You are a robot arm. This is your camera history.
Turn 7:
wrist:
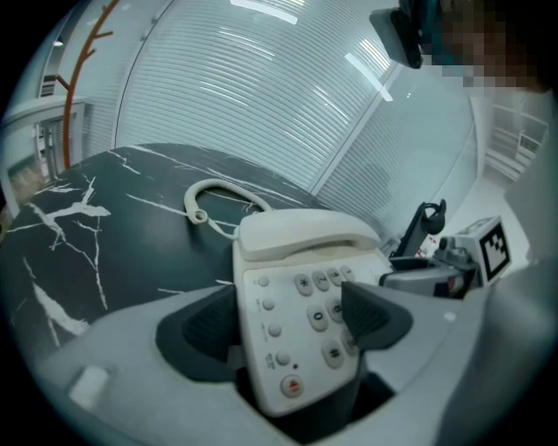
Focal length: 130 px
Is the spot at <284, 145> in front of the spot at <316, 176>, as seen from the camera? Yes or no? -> Yes
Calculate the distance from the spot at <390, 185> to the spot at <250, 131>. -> About 87.1 cm
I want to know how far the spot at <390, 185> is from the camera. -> About 69.1 cm
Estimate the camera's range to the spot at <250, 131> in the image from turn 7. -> About 46.7 cm
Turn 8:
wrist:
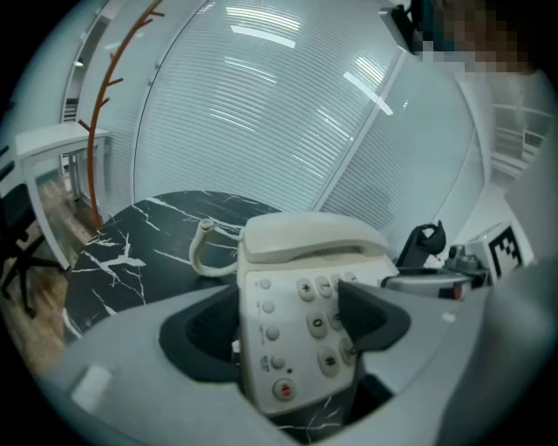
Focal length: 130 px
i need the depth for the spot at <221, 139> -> About 51.0 cm
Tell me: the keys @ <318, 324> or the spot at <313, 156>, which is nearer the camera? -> The keys @ <318, 324>
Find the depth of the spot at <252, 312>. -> About 7.5 cm
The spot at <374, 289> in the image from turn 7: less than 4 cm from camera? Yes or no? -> No
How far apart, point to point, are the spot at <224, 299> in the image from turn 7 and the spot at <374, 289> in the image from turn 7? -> About 8.8 cm
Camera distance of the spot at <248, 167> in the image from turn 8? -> About 58.3 cm
